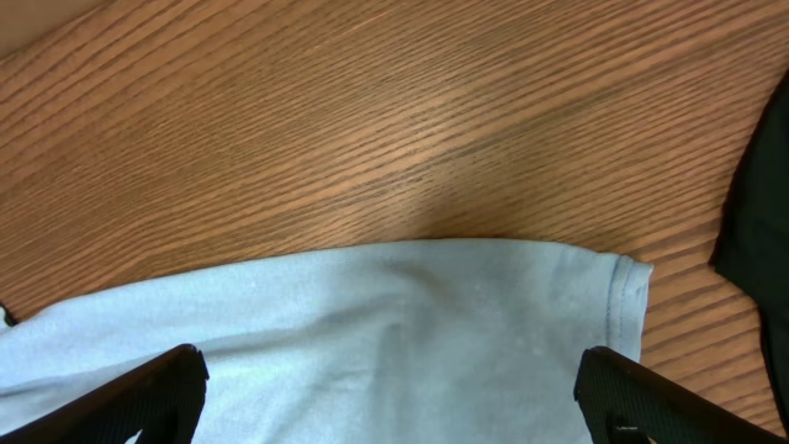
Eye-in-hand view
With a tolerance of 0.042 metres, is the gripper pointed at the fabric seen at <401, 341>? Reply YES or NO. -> NO
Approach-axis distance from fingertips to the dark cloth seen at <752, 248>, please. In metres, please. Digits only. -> 0.099
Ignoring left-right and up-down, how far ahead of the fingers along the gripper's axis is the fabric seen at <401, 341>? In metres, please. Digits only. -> 0.105
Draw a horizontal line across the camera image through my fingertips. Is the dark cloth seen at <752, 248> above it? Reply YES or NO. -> YES
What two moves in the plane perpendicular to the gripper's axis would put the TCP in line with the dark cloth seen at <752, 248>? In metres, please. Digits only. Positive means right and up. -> [0.175, -0.021]
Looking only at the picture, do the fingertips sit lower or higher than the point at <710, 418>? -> higher
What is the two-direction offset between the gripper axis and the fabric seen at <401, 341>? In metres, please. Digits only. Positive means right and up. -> [0.005, -0.084]
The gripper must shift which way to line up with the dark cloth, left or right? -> right
